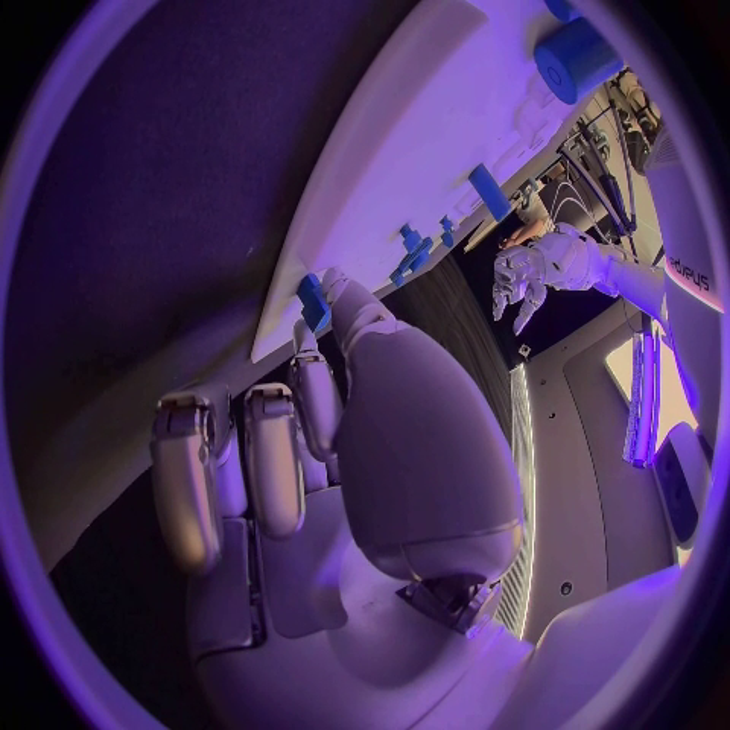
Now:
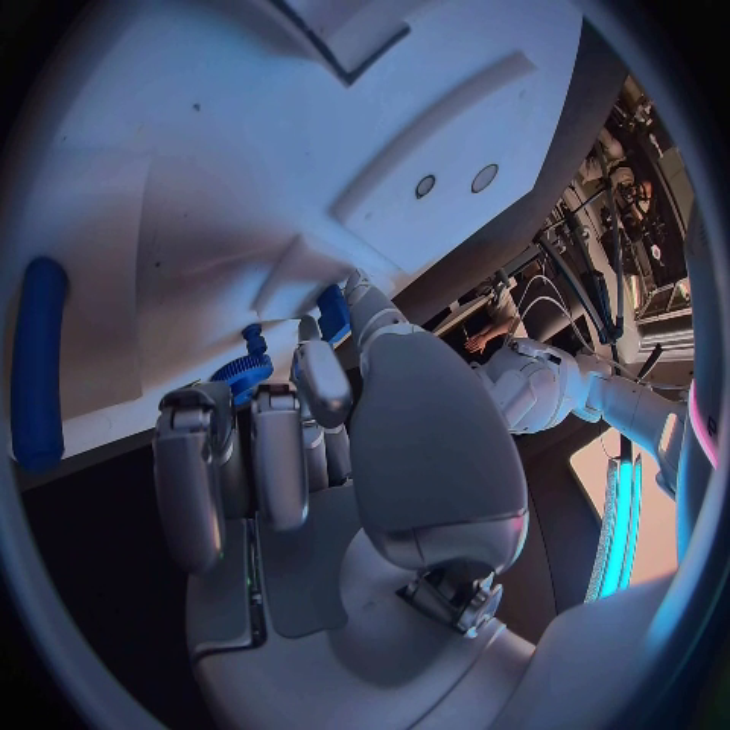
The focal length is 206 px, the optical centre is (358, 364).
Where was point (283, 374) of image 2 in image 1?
hidden
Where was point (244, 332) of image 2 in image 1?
[440, 220]
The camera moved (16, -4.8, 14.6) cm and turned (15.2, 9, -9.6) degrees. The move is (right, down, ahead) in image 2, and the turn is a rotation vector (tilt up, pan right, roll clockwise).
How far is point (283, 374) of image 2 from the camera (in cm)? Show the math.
Same point in image 1: hidden, so can't triangulate
Estimated depth ≈ 26.1 cm
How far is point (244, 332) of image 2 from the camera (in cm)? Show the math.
Same point in image 1: (440, 220)
Lens distortion: too large to triangulate
Estimated depth ≈ 12.5 cm
